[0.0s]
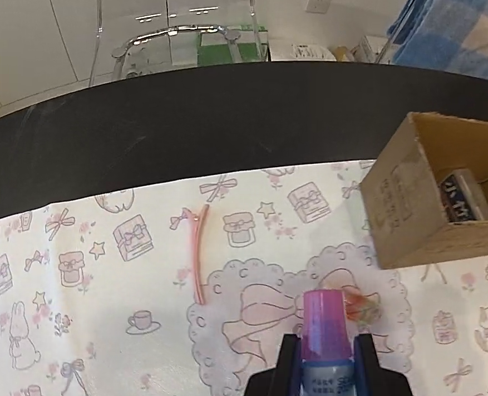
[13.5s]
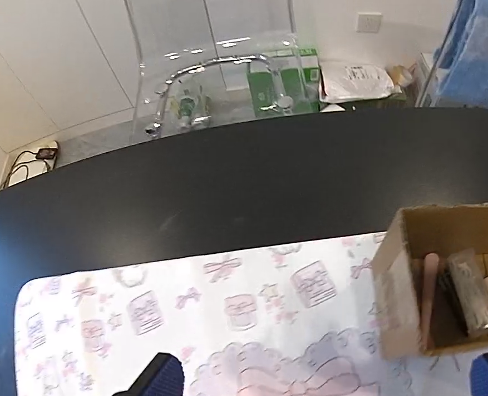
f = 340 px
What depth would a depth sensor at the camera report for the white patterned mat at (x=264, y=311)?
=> 321mm
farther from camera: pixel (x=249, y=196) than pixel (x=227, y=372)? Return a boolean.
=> True
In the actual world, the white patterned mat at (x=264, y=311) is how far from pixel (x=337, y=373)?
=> 93mm
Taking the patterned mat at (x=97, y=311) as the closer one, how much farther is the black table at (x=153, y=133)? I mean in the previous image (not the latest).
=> 89mm
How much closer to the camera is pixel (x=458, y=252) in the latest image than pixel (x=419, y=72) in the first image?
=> 185mm
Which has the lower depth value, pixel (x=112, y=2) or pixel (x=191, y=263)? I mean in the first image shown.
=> Pixel (x=191, y=263)
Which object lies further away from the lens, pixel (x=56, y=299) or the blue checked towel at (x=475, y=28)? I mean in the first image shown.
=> The blue checked towel at (x=475, y=28)
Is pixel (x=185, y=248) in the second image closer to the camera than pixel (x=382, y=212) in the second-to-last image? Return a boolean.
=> False
